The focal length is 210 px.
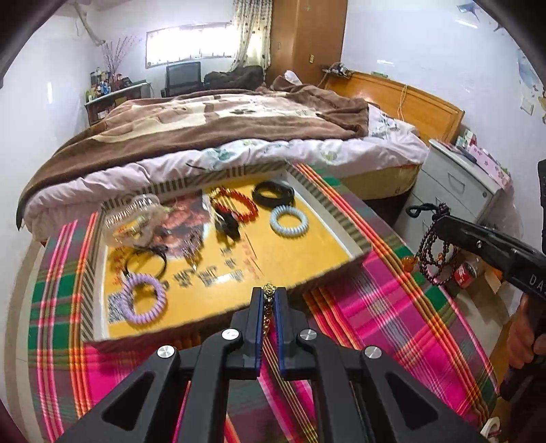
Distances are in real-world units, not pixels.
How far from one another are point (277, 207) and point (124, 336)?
0.832 feet

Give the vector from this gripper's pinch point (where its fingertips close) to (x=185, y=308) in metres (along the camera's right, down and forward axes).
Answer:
(-0.085, 0.035, 0.060)

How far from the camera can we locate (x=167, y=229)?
0.861 feet

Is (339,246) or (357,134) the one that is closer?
(339,246)

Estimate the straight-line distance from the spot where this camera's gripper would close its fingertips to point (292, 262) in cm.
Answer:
11.7

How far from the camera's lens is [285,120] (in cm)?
88.3

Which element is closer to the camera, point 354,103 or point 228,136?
point 228,136

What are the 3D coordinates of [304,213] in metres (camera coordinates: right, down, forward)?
(0.051, -0.037, 0.309)

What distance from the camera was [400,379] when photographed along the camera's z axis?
48 mm

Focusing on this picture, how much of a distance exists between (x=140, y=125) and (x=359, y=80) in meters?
1.748

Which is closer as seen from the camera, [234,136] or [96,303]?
[96,303]

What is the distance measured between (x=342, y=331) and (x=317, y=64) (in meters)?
2.327

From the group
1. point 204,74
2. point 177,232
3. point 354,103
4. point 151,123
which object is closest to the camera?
point 177,232

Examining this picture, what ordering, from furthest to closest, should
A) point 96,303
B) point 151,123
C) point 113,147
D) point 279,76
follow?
point 279,76 → point 151,123 → point 113,147 → point 96,303

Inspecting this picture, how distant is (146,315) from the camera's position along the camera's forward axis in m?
0.171

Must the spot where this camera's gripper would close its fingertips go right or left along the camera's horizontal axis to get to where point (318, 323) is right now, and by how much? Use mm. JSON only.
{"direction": "right", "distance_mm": 49}

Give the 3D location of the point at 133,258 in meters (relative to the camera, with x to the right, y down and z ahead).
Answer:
(-0.174, 0.026, 0.224)

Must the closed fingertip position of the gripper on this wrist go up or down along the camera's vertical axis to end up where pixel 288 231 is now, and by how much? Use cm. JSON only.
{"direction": "up", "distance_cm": 4.4}

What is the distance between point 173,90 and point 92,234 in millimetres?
2576

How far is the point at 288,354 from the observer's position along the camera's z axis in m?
0.071

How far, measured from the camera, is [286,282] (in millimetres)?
225

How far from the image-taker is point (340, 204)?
33.9 centimetres

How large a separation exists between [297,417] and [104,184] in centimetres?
67.6

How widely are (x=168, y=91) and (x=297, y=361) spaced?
109.70 inches

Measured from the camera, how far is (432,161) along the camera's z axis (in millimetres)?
716

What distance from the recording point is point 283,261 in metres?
0.244

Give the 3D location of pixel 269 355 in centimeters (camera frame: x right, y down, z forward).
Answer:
(-0.1, 10.7, 17.1)
